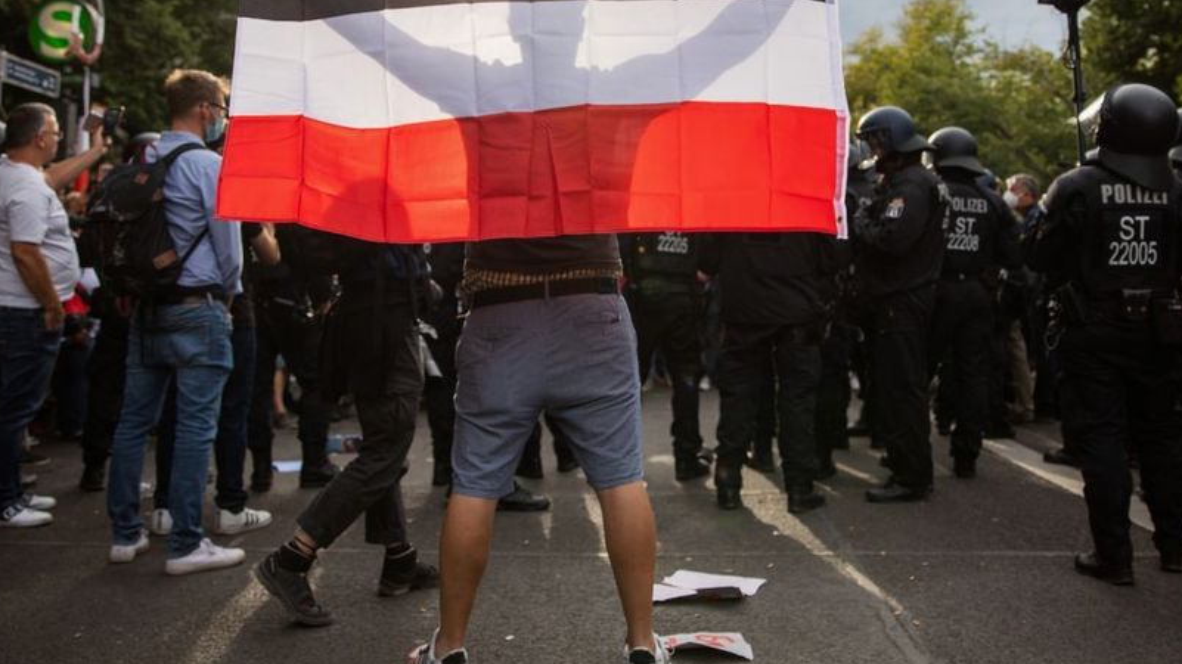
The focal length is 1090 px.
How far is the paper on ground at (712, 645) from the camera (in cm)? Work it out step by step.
Opposite edges: (660, 640), (752, 648)
True size ≈ 32.2 cm
Size in the image = √((752 - 660)² + (648 - 640)²) = 92 px
Depth = focal length · true size / size in the image = 1090 · 32.2 / 92 = 381.5 cm
